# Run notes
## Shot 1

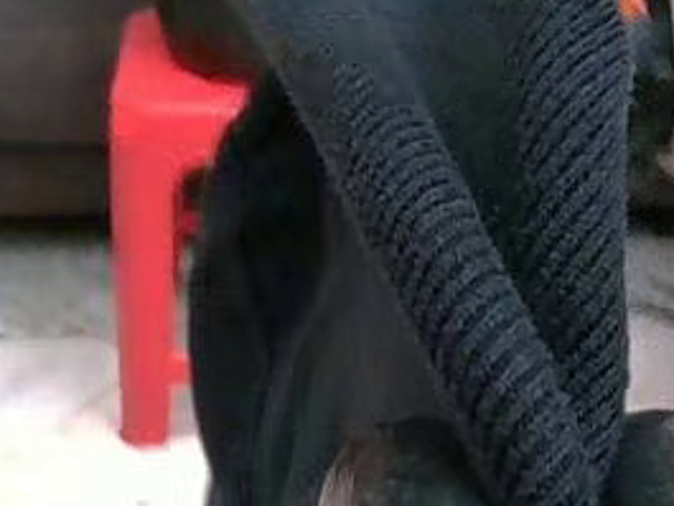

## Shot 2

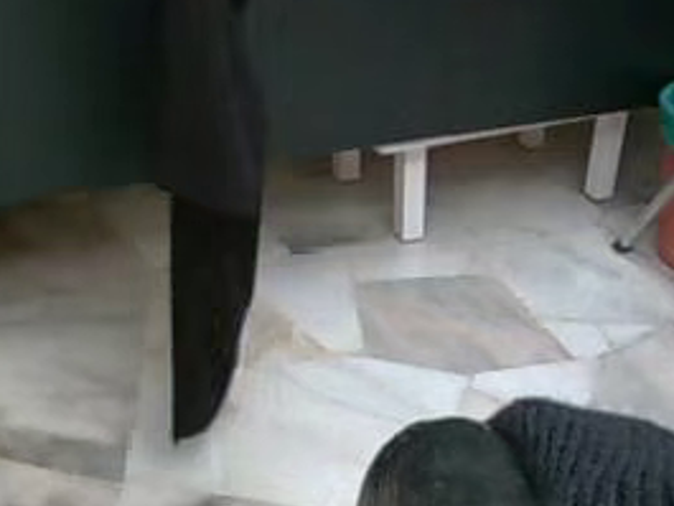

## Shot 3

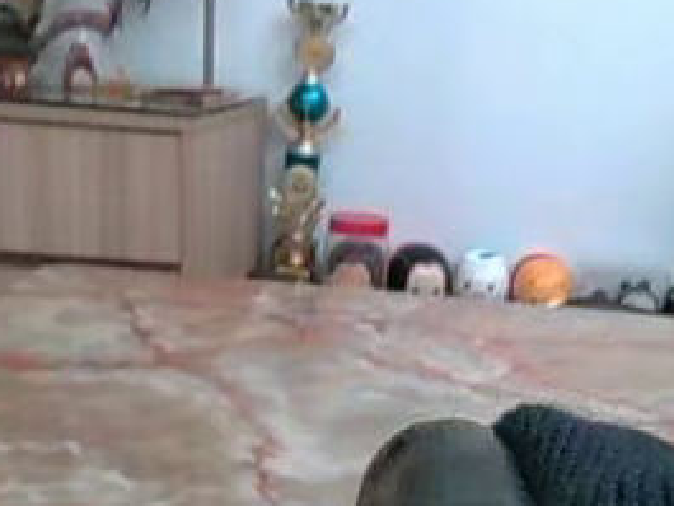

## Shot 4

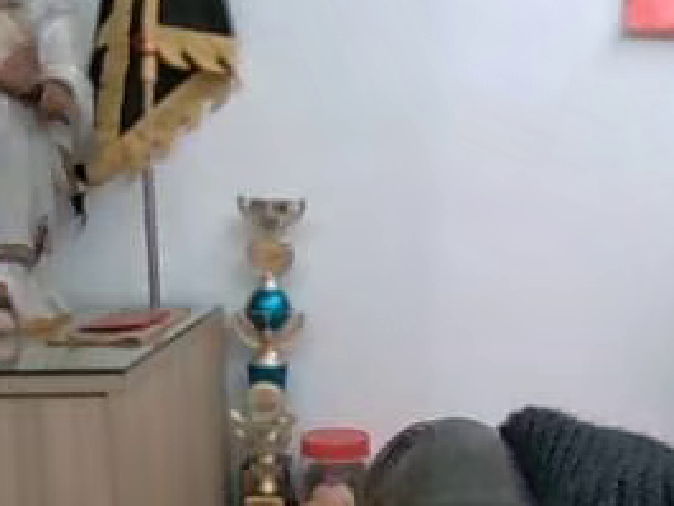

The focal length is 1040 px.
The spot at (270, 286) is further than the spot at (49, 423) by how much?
51.5cm

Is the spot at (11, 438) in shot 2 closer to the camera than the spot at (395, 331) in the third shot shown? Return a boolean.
false

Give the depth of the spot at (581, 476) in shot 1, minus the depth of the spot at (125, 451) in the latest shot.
-91.2cm

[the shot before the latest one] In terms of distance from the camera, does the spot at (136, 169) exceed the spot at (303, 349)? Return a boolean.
true

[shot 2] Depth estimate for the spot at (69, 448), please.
120.5cm

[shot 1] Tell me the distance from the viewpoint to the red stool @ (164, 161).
106.4cm

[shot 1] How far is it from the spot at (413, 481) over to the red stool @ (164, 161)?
101.5cm

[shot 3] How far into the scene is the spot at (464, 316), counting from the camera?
100.9cm

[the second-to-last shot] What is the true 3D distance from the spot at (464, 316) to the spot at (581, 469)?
94.5cm

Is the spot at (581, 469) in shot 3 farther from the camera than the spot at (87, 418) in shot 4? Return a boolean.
false

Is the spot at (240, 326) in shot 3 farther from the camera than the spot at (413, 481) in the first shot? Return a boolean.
true

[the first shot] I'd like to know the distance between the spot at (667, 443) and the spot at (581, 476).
1.0cm

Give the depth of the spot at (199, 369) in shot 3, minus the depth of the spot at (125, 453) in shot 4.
-17.9cm

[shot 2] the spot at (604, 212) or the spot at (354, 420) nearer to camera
the spot at (354, 420)

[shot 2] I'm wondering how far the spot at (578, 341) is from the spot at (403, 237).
35.0cm

